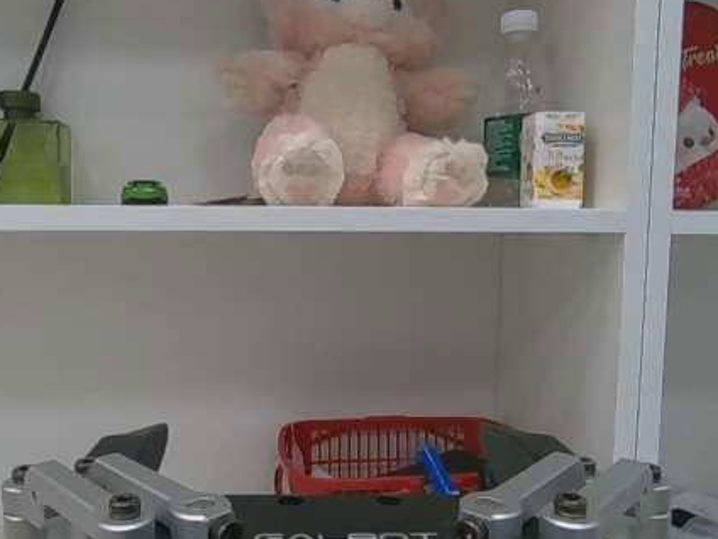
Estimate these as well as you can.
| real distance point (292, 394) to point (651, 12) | 49.0 centimeters. |
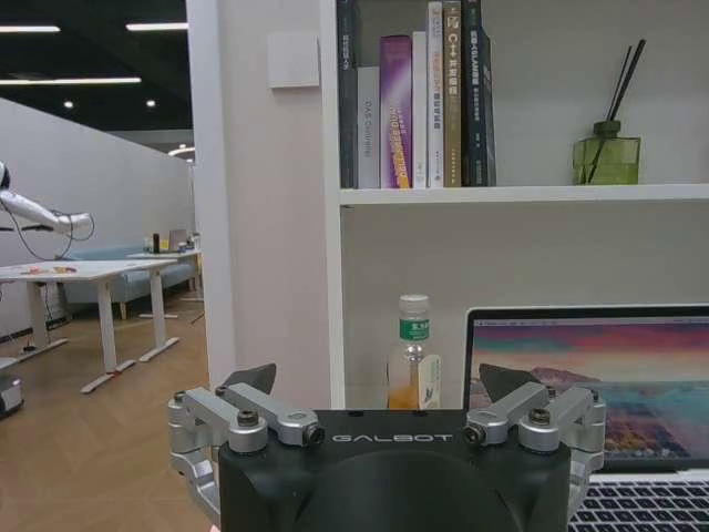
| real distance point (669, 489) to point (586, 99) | 60.4 centimeters. |
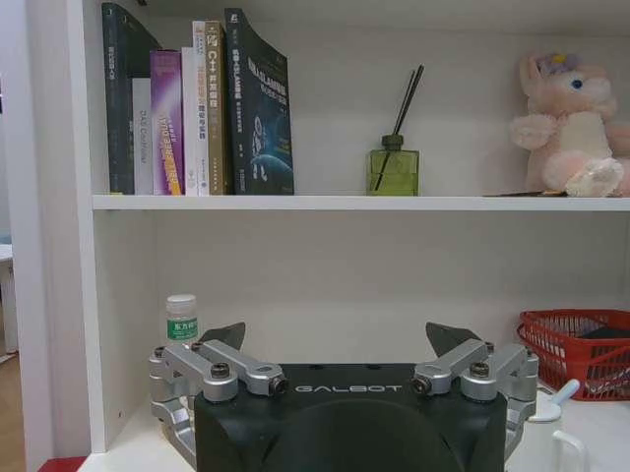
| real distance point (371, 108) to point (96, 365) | 61.9 centimeters. |
